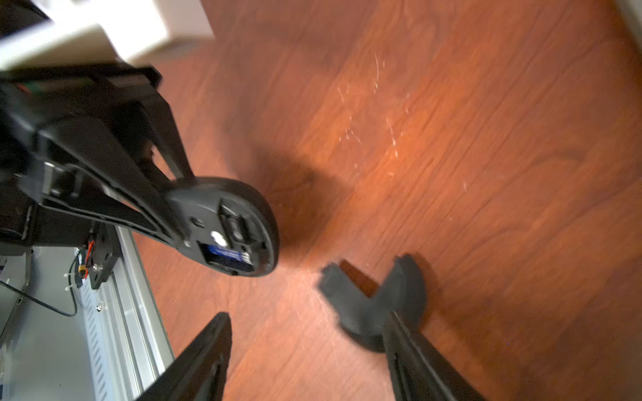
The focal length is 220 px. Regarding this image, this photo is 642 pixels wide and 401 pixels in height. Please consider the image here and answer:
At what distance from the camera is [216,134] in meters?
0.246

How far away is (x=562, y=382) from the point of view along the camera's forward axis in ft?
0.288

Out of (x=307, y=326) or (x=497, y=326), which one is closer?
(x=497, y=326)

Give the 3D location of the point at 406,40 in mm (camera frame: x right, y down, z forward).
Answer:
(62, -97, 149)

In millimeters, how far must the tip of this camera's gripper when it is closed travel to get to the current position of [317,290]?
54

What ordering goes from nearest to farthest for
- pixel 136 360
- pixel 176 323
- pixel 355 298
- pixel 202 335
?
pixel 202 335
pixel 355 298
pixel 176 323
pixel 136 360

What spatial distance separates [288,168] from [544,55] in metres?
0.157

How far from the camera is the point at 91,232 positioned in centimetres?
34.3

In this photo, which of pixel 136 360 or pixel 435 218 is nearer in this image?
pixel 435 218

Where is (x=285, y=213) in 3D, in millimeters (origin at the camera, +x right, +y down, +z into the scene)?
(-21, 11, 176)

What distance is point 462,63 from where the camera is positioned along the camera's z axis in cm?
12.8

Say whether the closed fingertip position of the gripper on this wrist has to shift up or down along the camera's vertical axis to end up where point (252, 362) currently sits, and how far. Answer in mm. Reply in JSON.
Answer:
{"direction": "down", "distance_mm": 63}

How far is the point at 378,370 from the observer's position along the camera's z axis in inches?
4.80

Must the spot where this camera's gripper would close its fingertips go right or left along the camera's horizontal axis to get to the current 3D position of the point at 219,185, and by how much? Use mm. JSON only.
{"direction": "left", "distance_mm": 49}

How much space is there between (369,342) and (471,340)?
0.049 m

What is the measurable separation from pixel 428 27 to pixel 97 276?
0.452 metres

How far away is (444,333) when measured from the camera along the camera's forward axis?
110 mm

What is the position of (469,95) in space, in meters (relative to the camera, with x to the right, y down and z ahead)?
(0.086, -0.053, 0.123)

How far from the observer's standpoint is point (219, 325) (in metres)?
0.081

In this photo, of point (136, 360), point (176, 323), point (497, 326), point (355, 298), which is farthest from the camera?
point (136, 360)

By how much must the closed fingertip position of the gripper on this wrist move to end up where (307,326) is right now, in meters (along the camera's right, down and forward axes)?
(-0.004, 0.029, 0.053)

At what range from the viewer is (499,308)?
10.1 centimetres

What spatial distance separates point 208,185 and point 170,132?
0.191ft

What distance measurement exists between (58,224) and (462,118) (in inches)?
19.38

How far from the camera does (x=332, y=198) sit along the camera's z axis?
0.156m
